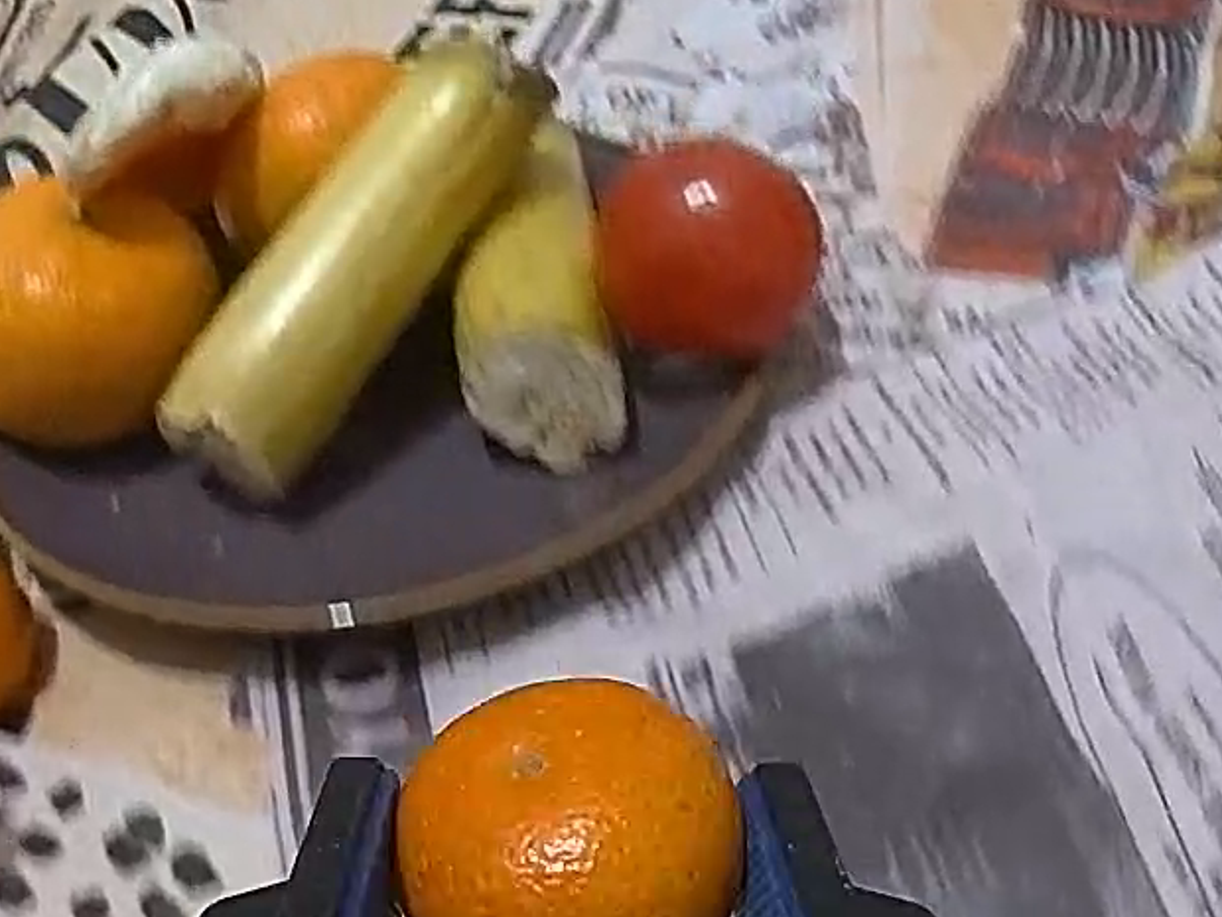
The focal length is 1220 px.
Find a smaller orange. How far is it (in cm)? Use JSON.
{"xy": [564, 833], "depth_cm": 10.2}
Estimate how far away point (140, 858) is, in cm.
20.7
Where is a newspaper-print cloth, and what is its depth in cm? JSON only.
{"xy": [1187, 564], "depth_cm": 22.1}
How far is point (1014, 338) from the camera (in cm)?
27.0
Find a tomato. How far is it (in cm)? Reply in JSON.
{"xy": [706, 235], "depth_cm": 24.1}
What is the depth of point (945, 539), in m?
0.235
